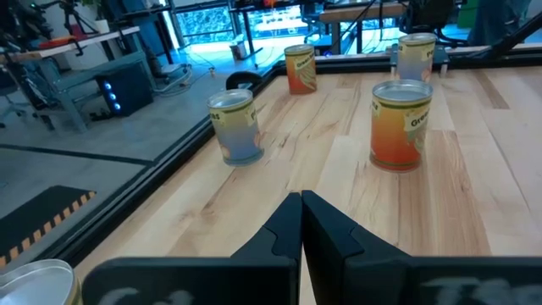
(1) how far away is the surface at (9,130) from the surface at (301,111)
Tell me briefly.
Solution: That's roughly 4.168 m.
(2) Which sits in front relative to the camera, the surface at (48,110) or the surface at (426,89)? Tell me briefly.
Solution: The surface at (426,89) is closest.
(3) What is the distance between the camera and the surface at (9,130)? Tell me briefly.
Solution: I'd say 3.227 m.
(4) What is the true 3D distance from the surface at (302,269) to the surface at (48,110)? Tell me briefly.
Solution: It comes to 3.942 m.
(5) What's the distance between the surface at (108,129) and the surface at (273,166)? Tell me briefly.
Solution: 2.973 m or so.
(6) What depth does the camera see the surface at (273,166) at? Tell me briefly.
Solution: 0.406 m.
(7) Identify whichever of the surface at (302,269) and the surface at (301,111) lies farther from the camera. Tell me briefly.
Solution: the surface at (301,111)
